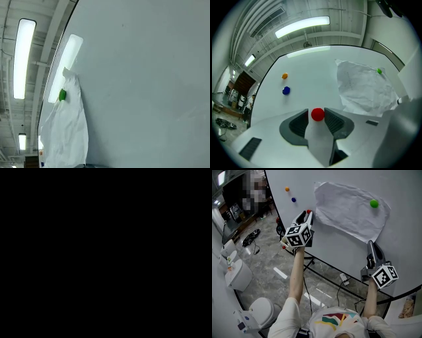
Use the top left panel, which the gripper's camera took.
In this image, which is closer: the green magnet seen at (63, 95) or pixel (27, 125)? green magnet seen at (63, 95)
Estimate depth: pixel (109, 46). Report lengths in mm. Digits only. 128
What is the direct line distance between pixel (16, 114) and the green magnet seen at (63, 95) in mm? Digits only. 2579
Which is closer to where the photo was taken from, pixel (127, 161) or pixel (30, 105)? pixel (127, 161)
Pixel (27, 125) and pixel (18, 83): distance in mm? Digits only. 1680
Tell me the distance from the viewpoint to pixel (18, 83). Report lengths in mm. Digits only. 1190
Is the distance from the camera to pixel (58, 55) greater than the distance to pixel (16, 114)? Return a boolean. False
